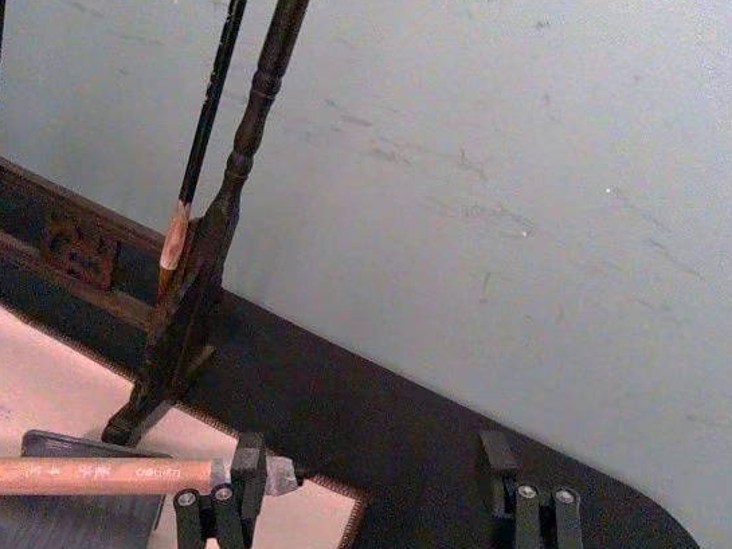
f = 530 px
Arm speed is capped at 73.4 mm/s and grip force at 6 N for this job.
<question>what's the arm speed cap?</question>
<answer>73.4 mm/s</answer>
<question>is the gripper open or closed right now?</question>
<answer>Open, jaws apart</answer>
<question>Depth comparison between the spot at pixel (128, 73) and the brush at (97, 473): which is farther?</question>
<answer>the spot at pixel (128, 73)</answer>
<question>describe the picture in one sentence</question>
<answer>A gripper's two black fingers reach over a dark table with a pink mat, a dark carved wooden rack with a brush hanging from it, and another brush with a light wooden handle lying at the lower left, all in front of a grey panel.</answer>
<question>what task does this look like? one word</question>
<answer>Tidying</answer>
